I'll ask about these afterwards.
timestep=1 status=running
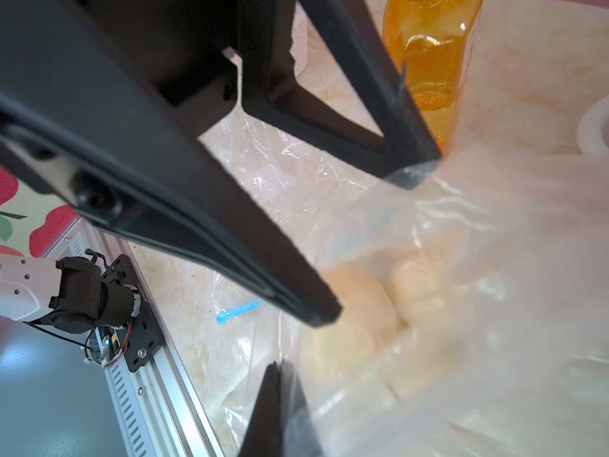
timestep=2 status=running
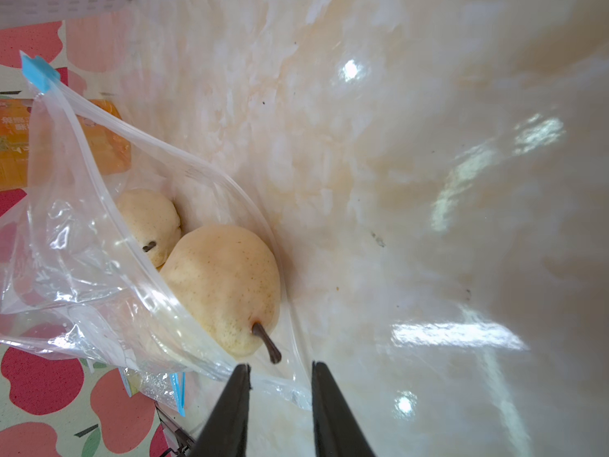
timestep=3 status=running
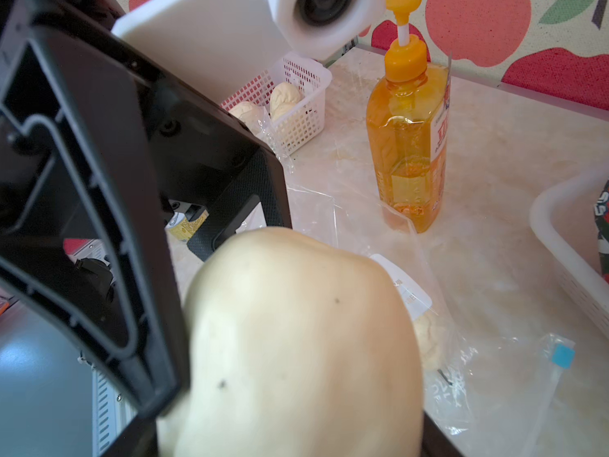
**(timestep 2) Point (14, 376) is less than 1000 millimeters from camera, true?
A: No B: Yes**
B

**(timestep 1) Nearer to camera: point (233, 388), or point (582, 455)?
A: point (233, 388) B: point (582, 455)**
B

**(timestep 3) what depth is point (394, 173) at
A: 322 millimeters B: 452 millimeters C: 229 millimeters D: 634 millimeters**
A

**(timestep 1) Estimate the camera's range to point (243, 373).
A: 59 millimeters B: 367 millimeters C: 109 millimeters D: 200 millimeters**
B

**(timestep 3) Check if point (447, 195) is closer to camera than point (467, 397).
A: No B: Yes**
A

